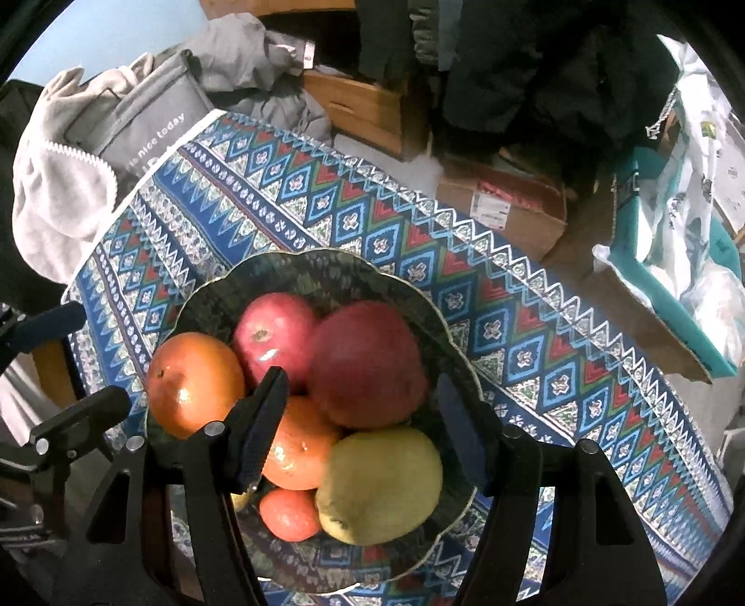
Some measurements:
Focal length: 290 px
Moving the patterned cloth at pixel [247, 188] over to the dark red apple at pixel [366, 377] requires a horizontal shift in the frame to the right.
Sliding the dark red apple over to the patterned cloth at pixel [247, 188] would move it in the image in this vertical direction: up.
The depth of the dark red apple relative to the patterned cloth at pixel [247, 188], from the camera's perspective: closer.
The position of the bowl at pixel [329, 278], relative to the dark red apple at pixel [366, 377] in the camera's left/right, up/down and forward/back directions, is 2.4 cm to the left, 5.4 cm up and 5.6 cm forward.
